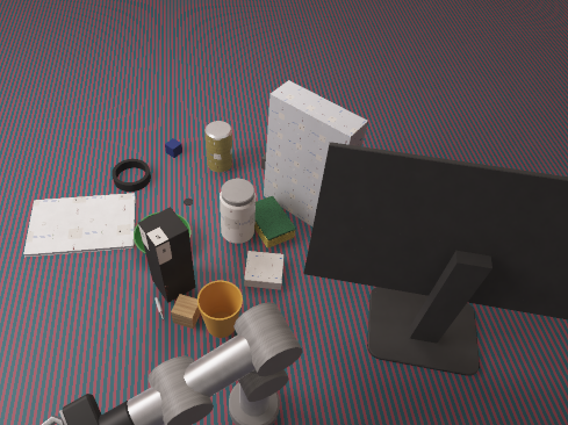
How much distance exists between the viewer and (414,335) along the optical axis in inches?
38.91

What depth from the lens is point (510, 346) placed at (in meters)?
1.02

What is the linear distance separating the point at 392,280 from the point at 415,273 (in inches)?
1.83

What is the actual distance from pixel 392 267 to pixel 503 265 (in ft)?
0.58

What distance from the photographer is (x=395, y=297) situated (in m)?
1.06

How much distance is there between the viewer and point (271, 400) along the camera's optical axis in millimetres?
869

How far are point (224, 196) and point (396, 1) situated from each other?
1300mm

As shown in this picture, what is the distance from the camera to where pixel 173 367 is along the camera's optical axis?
673mm

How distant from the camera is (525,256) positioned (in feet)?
2.63

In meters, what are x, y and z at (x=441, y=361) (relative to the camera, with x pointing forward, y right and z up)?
(0.974, 0.311, -0.296)

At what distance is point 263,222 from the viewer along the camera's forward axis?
44.77 inches

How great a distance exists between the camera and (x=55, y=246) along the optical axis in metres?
1.08

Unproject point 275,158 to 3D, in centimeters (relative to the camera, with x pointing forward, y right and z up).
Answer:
(112.1, -1.9, 12.0)

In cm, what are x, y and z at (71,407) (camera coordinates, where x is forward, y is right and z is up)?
(66.4, -30.1, -27.6)

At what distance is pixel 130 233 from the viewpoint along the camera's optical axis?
3.667 feet
